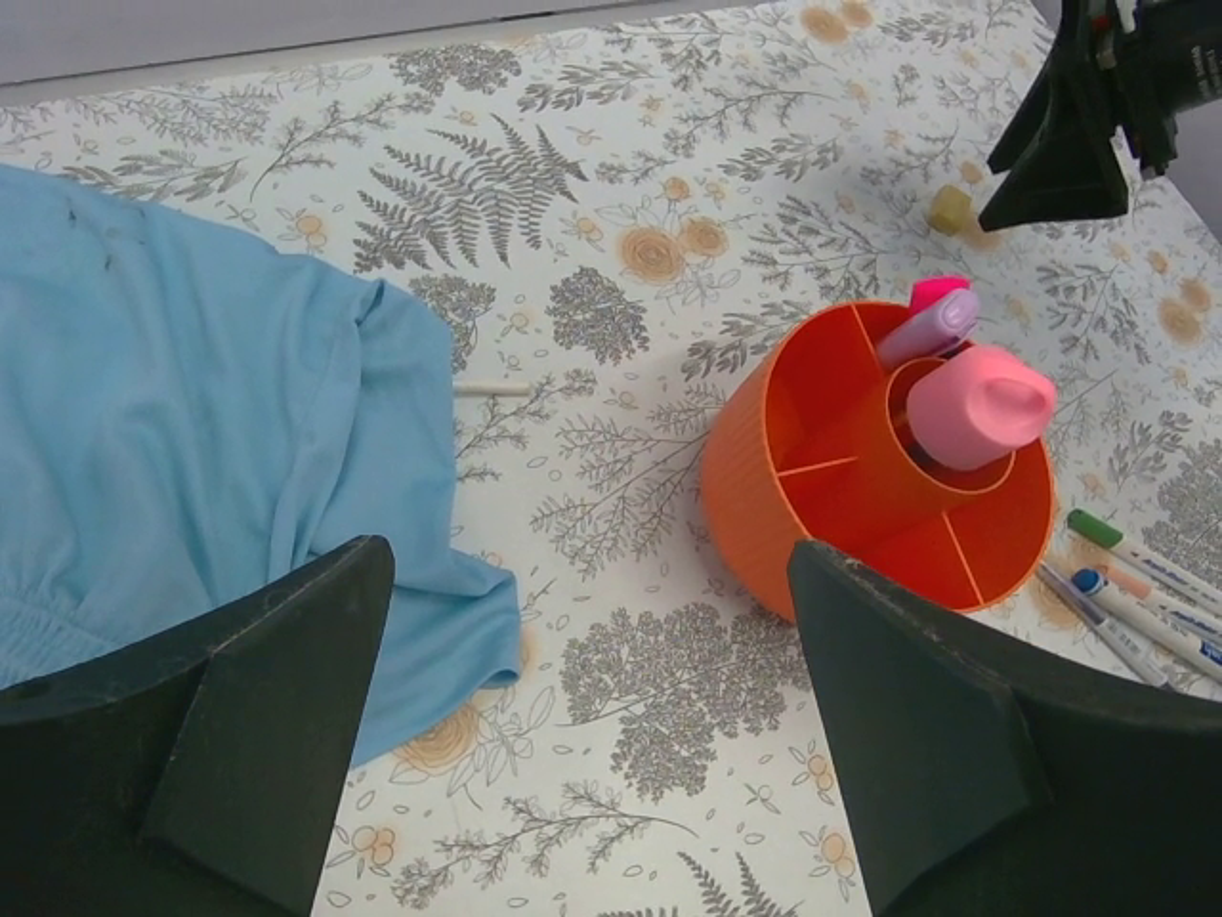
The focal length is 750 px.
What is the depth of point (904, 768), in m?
0.096
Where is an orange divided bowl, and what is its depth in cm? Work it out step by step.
Position in the image: (871, 507)
Endpoints: (752, 375), (985, 604)
Apparent size = √((985 - 752)² + (604 - 375)²) = 327 px
True size ≈ 13.5 cm
Distance from the camera = focal length · true size / apparent size = 750 · 13.5 / 327 = 31.0 cm
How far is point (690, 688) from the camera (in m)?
0.361
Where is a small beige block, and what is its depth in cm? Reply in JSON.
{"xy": [951, 205], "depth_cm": 52.7}
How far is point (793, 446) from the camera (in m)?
0.369
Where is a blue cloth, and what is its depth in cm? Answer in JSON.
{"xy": [226, 405], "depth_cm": 33.1}
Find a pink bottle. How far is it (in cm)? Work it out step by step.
Position in the image: (982, 405)
Endpoints: (954, 356), (1005, 453)
Apparent size = √((1005 - 954)² + (453 - 356)²) = 110 px
True size ≈ 4.0 cm
Distance from the camera = focal length · true size / apparent size = 750 · 4.0 / 110 = 27.3 cm
